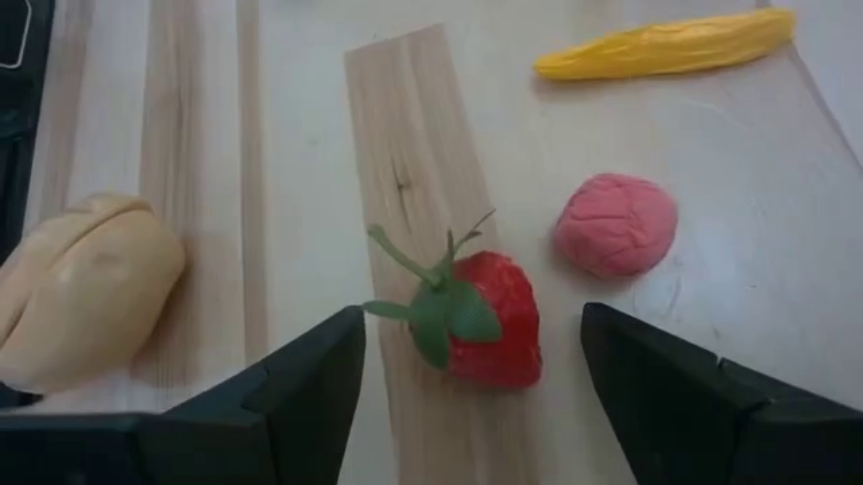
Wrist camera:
Suppose something hits the strawberry at (x=472, y=314) on the side next to the yellow pod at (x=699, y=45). Does the strawberry at (x=472, y=314) move right or left in the image?
Options: right | left
Answer:
left
Counting the pink ball and the strawberry at (x=472, y=314), how many lie further left in the image than the strawberry at (x=472, y=314): one or none?
Options: one | none
Answer:
none
If this photo were rotated 180 degrees, would the pink ball end up left of centre?
Options: no | yes
Answer:
yes
If this picture were projected onto a translucent screen, which side would the yellow pod be on for someone watching from behind it: left or right?
Options: left | right
Answer:
left
If the photo is cropped starting at the lower edge, would the pink ball be removed before the yellow pod?
Options: yes | no
Answer:
yes
